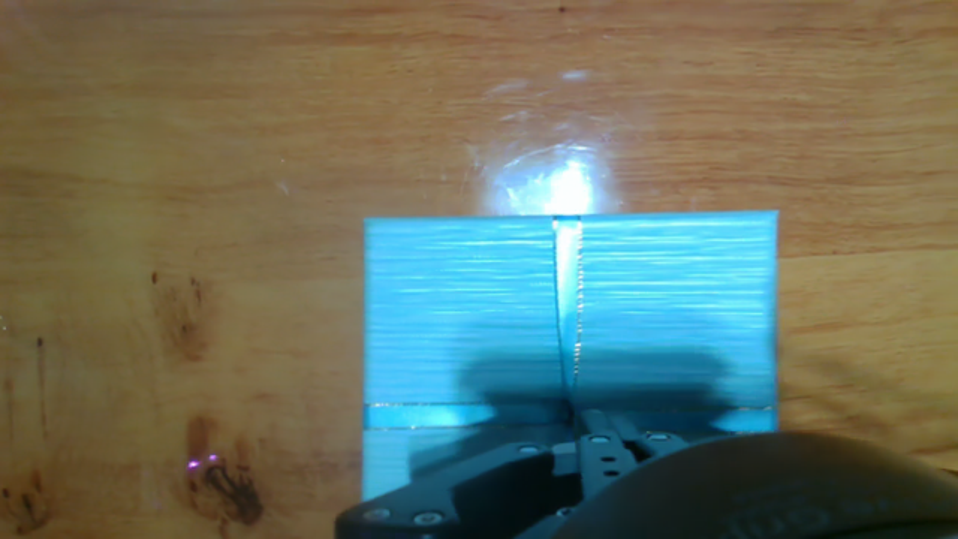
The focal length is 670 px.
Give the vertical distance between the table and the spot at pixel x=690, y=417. 77 mm
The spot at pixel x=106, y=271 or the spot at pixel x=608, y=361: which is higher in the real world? the spot at pixel x=608, y=361
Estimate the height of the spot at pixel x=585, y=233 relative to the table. 78 mm
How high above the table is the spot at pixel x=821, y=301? 0 mm
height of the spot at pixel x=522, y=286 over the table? 78 mm
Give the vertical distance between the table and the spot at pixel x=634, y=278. 78 mm
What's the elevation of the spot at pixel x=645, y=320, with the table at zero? 77 mm
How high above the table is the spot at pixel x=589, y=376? 77 mm
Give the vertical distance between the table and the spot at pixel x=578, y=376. 77 mm
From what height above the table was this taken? 324 mm
